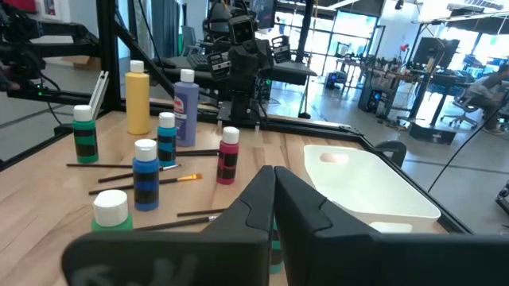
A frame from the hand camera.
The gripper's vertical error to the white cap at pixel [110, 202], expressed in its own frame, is 7.4 centimeters down.
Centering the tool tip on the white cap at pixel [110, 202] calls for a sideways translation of 13.8 centimeters to the left.
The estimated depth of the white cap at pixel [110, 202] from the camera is 23.0 centimeters.
